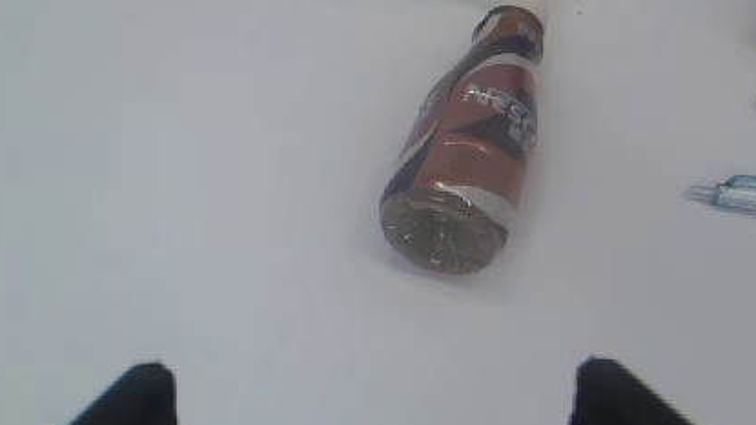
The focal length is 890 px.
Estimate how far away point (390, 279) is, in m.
0.41
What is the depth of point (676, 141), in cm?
45.8
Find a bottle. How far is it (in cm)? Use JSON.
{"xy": [454, 190], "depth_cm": 36.9}
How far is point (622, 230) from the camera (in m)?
0.42
